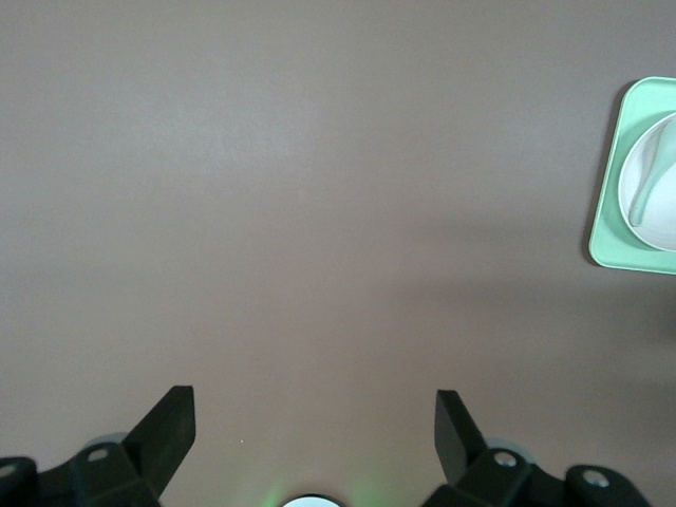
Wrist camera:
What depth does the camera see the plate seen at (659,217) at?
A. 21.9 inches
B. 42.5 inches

A.

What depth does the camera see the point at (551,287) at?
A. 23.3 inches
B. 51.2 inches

A.

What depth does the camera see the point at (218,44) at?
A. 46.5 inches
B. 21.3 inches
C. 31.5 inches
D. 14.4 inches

B.

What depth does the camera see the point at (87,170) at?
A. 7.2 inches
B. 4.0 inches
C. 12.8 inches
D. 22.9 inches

D.

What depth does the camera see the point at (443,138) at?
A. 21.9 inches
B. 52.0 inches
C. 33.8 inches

A.

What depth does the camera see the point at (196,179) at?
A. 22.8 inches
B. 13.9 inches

A.

